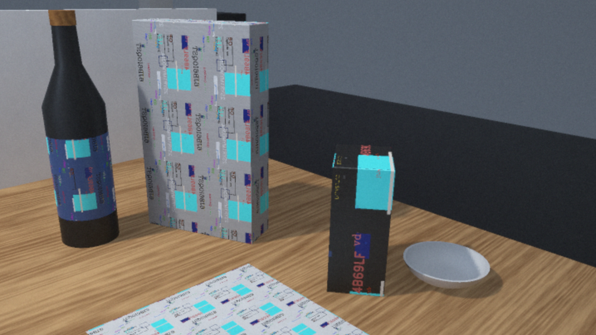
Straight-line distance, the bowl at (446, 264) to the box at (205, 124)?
about 0.36 meters
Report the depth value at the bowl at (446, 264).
about 0.65 meters
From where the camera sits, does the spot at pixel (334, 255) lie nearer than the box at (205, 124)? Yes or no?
yes
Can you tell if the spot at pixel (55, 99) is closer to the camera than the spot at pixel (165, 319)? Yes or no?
no
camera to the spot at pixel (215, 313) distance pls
about 0.54 meters
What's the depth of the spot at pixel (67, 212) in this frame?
about 0.66 meters
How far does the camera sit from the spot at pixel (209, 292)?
about 0.58 meters
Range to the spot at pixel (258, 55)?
about 0.64 meters
